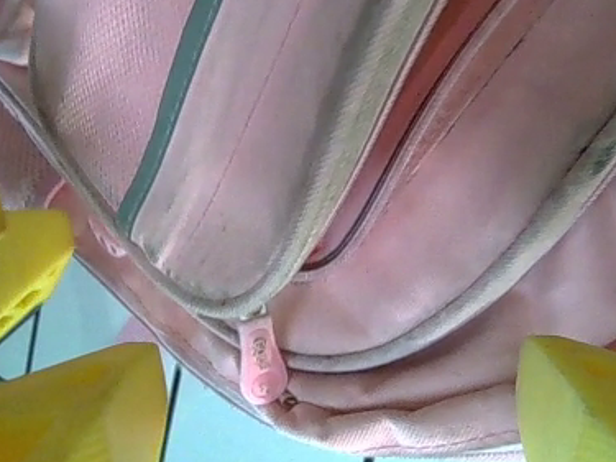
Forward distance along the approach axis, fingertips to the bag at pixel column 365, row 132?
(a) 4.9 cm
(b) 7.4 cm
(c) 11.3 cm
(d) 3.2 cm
(a)
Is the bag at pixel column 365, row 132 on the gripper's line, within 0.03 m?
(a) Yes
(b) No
(a)
